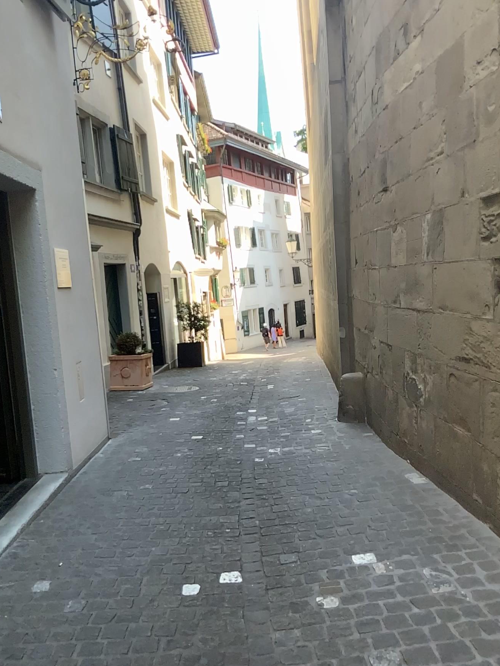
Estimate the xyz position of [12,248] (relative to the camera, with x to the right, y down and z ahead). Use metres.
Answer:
(-1.68, -0.60, 4.31)

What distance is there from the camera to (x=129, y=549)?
125 inches

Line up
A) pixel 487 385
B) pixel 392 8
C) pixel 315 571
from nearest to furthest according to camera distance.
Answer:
1. pixel 315 571
2. pixel 487 385
3. pixel 392 8

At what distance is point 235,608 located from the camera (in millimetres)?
2547

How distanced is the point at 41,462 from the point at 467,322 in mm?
3083

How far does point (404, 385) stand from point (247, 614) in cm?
227

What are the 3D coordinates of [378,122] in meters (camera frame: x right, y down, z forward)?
(0.98, -1.60, 4.63)

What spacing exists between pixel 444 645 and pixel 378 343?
3.00m

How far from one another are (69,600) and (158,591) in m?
0.38

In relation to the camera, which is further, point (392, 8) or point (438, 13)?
point (392, 8)

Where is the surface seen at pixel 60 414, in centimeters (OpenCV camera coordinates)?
(-139, 60, 451)

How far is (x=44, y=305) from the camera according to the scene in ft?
14.3

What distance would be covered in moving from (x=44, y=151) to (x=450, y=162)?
2.84 m

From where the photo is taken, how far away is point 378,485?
3.90m

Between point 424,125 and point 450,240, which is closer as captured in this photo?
point 450,240

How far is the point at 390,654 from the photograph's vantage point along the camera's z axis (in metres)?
2.15

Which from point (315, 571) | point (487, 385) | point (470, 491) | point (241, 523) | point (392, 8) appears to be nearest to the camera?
point (315, 571)

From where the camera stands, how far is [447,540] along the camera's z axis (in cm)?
297

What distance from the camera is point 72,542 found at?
3.29 m

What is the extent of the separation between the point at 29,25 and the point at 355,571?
4206 mm

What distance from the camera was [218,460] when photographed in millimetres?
4772

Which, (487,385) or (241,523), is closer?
(487,385)

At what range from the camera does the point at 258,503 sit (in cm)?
379
